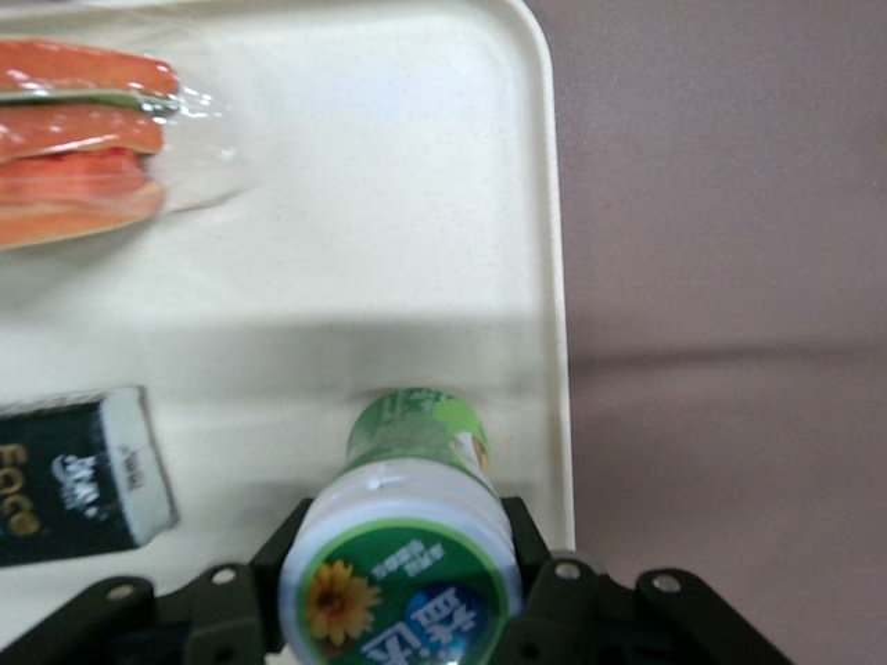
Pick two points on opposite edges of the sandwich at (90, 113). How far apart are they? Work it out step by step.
True size ≈ 5.1 cm
Opposite edges: (90, 47), (90, 233)
Apparent size = 233 − 47 = 186 px
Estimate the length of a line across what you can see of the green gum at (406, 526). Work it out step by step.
True size ≈ 4.6 cm
Opposite edges: (300, 526), (510, 526)
Apparent size = 510 − 300 = 210 px
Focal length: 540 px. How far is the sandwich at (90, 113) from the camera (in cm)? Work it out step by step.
Distance = focal length × true size / apparent size = 540 × 5.1 / 186 = 14.8 cm
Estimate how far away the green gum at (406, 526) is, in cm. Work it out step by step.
Distance = focal length × true size / apparent size = 540 × 4.6 / 210 = 11.8 cm
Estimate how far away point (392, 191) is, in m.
0.184
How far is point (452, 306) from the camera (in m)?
0.190
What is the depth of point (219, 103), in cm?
17.9
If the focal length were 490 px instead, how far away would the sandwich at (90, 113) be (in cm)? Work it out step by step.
Distance = focal length × true size / apparent size = 490 × 5.1 / 186 = 13.4 cm
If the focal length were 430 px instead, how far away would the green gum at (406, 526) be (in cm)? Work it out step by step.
Distance = focal length × true size / apparent size = 430 × 4.6 / 210 = 9.4 cm
